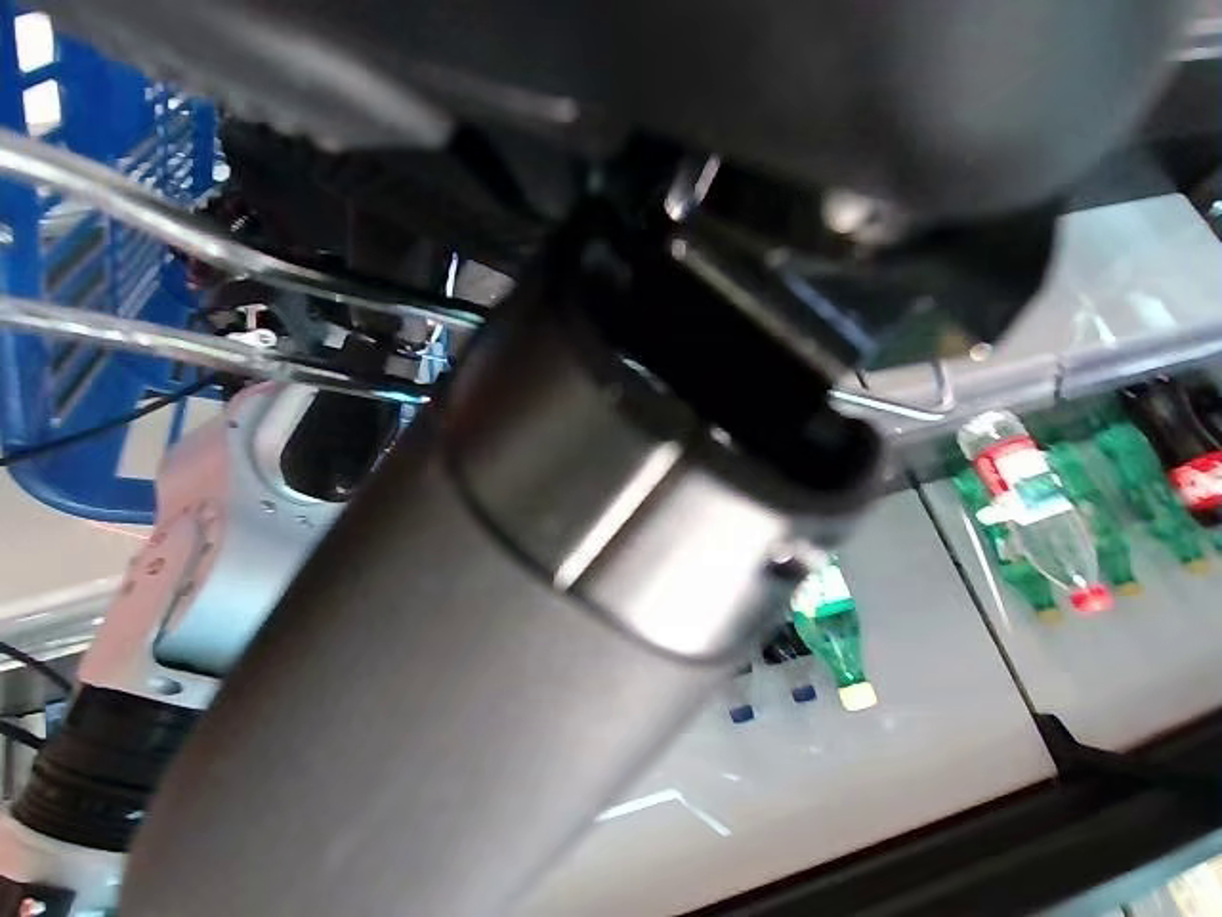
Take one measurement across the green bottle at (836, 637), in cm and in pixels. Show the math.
True size ≈ 4.7 cm
Edge pixels: (811, 649), (858, 628)
Size in the image = √((858 − 811)² + (649 − 628)²) = 51 px
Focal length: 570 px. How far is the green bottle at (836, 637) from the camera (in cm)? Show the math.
Depth = focal length × true size / size in the image = 570 × 4.7 / 51 = 52.5 cm
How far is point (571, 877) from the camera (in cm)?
64.2
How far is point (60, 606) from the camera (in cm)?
45.3
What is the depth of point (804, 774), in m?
0.685
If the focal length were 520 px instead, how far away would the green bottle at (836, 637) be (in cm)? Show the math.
Depth = focal length × true size / size in the image = 520 × 4.7 / 51 = 47.9 cm
